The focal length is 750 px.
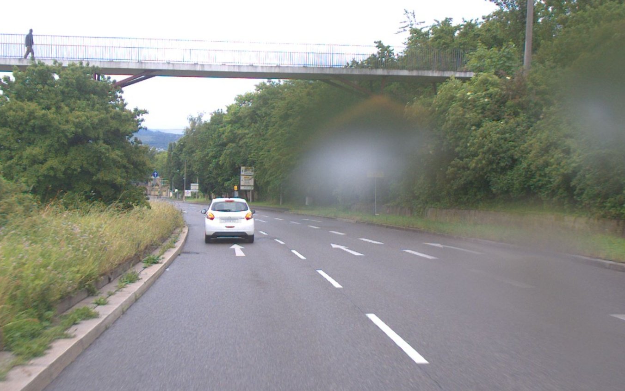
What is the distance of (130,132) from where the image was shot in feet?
71.5

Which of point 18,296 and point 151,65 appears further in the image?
point 151,65

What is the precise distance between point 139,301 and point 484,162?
18.3m

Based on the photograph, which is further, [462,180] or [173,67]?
[173,67]

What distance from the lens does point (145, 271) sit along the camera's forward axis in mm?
13995

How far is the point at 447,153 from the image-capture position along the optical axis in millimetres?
33054

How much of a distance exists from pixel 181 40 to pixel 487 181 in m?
18.1

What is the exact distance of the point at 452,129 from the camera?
30.7 metres

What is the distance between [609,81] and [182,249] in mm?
15704

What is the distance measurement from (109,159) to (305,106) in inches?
1947

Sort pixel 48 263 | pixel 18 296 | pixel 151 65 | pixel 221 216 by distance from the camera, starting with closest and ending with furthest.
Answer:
pixel 18 296 < pixel 48 263 < pixel 221 216 < pixel 151 65

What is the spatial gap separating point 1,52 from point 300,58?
51.6 feet

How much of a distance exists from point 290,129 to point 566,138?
180 feet

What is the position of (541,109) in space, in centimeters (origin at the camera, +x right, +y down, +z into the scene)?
(887, -318, 2942)

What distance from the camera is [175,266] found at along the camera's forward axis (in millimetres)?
16449

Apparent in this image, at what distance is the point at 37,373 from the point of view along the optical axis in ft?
19.3

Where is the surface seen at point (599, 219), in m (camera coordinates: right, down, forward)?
(8.29, 0.67, 21.91)

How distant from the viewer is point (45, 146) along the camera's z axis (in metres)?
20.5

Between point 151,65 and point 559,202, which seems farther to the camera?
point 151,65

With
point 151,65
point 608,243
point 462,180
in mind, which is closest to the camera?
point 608,243

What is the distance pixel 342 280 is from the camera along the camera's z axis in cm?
1412

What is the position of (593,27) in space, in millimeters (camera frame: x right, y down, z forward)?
(13435, -7658, 36296)

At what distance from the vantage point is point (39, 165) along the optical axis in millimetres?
20137
